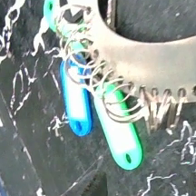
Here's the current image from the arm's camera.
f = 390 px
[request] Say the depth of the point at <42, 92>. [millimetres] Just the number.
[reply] 281
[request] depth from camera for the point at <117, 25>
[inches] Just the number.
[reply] 8.3
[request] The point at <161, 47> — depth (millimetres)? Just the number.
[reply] 171
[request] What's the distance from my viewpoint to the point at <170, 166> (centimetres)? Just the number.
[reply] 18.9
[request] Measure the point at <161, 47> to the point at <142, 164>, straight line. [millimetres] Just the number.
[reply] 67
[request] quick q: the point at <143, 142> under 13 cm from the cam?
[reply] nope
